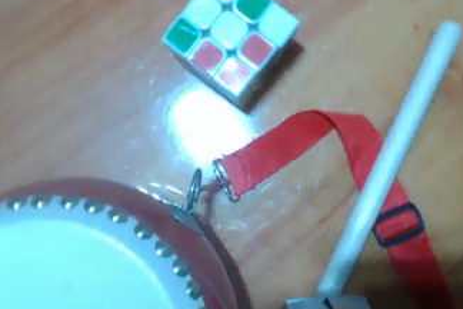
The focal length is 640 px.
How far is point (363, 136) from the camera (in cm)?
39.7
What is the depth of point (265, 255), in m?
0.406
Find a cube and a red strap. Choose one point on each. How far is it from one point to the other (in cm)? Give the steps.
Cube: pixel (227, 37), depth ~ 35.5 cm
Red strap: pixel (250, 165), depth ~ 40.6 cm
Gap in the image plane ~ 7.1 cm
Depth gap = 40.6 - 35.5 = 5.1 cm
Total distance = sqrt(gap in the image plane**2 + depth gap**2) = sqrt(7.1**2 + 5.1**2) = 8.7 cm
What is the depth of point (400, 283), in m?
0.399
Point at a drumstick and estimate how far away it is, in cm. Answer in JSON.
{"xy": [447, 37], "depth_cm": 38.9}
